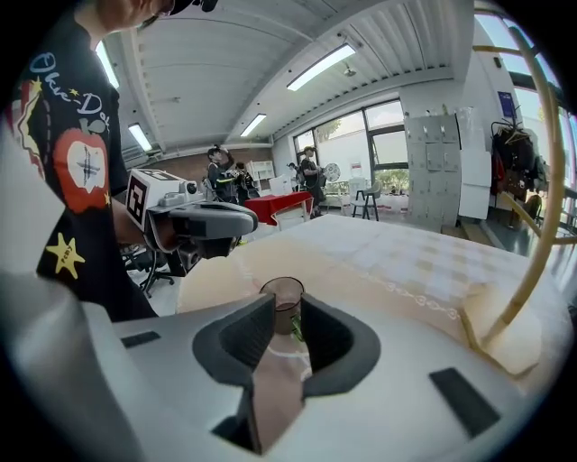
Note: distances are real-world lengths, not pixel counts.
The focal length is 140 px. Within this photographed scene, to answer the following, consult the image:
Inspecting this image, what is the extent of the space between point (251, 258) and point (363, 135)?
150.66 inches

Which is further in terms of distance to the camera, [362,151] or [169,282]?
[362,151]

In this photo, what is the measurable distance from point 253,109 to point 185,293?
387.3 centimetres

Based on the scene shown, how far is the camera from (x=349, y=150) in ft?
10.182

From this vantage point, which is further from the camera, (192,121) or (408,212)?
(192,121)

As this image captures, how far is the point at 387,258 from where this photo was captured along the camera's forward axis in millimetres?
241

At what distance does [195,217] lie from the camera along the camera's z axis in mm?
137

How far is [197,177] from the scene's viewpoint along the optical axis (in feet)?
12.065

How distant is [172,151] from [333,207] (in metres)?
5.012

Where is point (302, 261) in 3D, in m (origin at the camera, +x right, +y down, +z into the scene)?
(0.035, 0.073, 0.300)

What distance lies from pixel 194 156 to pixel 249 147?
183.8 cm

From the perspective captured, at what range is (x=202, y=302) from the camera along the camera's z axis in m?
0.212

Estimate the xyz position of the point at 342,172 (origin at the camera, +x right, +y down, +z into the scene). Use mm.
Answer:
(1543, -1563, 3503)

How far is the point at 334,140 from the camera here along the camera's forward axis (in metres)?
3.317

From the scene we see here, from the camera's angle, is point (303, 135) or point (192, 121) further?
point (303, 135)

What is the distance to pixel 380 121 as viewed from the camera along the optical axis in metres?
2.236

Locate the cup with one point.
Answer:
(282, 294)

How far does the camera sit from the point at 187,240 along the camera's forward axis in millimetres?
174
